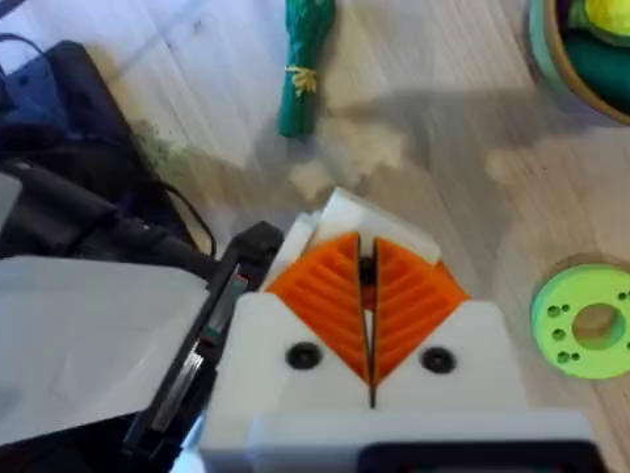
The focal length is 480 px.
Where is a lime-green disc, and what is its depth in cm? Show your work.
Pixel: (592, 356)
Opposite edges: (596, 264), (596, 377)
Span in pixels = 377 - 264 = 113 px
True span: about 8.8 cm
Depth = focal length * true span / span in pixels = 480 * 8.8 / 113 = 37.4 cm
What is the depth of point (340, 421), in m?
0.098
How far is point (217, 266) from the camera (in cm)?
20.2
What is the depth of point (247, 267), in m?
0.186
